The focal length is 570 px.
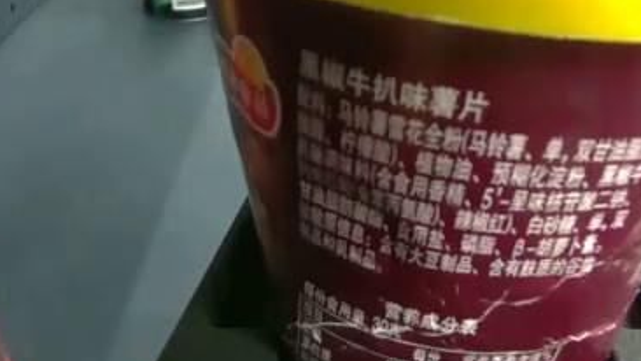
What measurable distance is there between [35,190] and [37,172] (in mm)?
17

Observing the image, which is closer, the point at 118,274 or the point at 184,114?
the point at 118,274

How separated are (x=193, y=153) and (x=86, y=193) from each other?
6.0cm

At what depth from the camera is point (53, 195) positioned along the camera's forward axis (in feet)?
1.07

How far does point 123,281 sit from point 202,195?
0.06m

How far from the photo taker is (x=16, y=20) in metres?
0.50

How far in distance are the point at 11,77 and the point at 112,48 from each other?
2.85 inches

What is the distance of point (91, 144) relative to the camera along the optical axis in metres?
0.36

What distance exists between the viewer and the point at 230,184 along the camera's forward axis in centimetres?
31.7

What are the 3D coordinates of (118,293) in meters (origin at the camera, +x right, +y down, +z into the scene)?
(-0.090, 0.051, 0.268)

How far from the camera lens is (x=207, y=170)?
0.33 m

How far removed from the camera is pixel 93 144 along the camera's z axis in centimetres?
36.0

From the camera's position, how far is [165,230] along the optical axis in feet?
0.97

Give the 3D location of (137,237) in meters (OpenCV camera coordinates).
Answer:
(-0.090, 0.028, 0.294)

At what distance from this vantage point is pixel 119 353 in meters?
0.24

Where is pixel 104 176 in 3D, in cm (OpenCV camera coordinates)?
(-12.0, -0.2, 33.5)

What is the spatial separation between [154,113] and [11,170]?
8.7 cm

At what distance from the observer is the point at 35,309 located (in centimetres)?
26.7

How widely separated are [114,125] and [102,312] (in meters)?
0.15
